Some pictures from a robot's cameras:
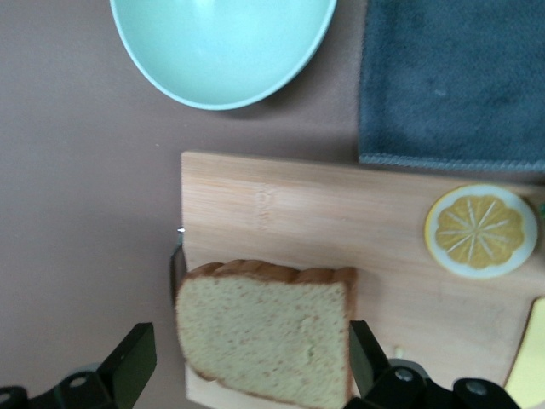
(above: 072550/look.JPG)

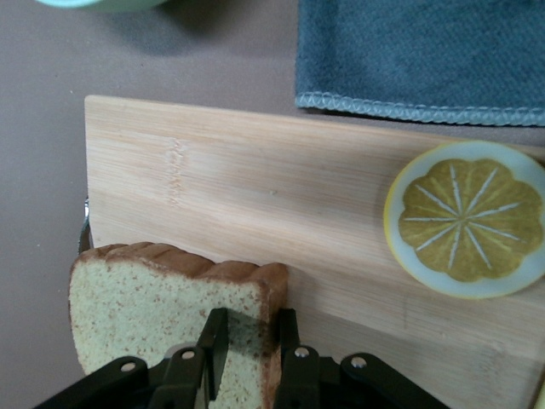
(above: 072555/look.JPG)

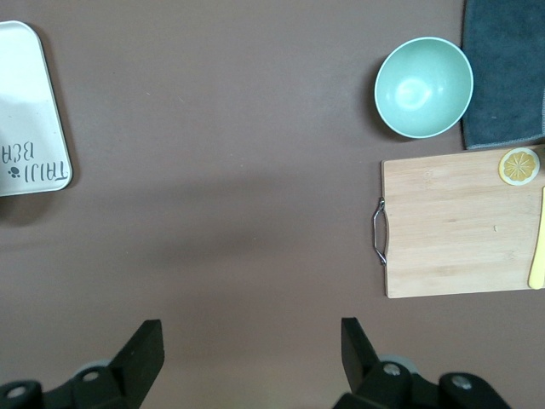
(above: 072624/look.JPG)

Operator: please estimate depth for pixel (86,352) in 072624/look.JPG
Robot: 63.6 centimetres.
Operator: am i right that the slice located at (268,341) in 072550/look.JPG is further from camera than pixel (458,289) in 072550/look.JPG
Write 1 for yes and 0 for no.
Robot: 1
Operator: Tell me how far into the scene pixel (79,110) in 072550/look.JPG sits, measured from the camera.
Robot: 28.5 centimetres or so.
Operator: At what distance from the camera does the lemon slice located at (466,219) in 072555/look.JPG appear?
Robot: Roughly 11.9 centimetres.
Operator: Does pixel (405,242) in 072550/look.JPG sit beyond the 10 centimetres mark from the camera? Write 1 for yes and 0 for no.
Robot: 1
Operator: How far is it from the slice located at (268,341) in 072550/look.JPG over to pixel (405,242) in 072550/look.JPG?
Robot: Looks like 12.4 centimetres.
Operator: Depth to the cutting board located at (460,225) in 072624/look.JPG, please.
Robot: 52.9 centimetres or so.
